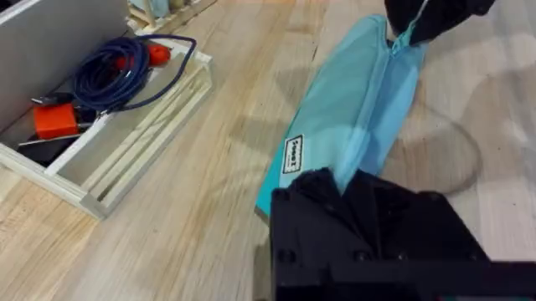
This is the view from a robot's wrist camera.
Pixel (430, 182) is zero inches above the work surface.
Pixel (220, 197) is zero inches above the work surface.
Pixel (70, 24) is three inches above the work surface.
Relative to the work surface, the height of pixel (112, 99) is two inches.
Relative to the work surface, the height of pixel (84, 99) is two inches.
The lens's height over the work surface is ten inches.
